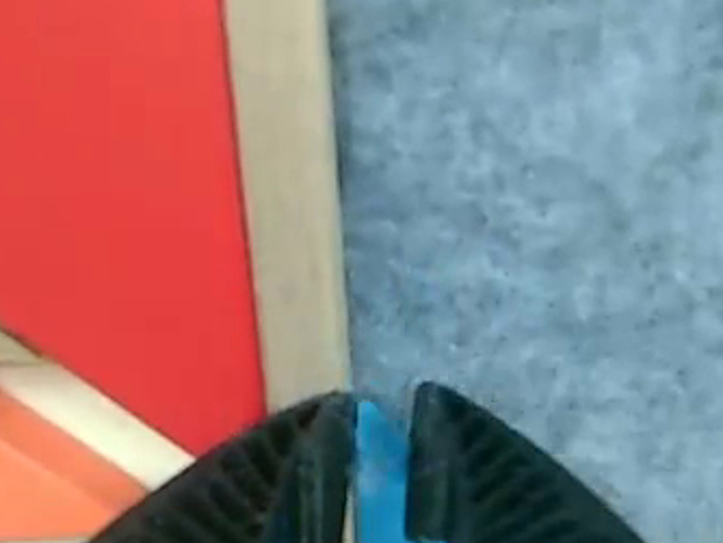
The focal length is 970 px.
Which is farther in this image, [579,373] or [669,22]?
[579,373]

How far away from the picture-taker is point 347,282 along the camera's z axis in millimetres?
111

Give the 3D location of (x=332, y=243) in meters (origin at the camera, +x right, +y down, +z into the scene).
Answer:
(-0.003, -0.003, 0.102)

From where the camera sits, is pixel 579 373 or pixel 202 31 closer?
pixel 202 31

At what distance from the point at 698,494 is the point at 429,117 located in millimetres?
62

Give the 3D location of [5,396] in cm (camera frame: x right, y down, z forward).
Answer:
(-4.2, 1.5, 11.8)

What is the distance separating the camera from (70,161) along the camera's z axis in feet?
0.317

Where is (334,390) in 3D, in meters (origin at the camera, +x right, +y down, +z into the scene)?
(-0.003, 0.013, 0.111)

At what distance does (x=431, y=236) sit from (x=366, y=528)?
0.038m

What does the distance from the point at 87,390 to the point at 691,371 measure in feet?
0.232

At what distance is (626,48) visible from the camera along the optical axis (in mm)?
96

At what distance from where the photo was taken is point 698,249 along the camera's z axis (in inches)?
4.22

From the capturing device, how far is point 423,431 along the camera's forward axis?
0.370 ft

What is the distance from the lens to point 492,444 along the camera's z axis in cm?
11.0

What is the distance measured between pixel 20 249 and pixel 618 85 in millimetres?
63

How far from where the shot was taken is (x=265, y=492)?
10.3 cm

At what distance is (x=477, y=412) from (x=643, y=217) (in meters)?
0.030

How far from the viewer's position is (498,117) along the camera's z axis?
10.1 centimetres

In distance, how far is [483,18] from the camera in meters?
0.095
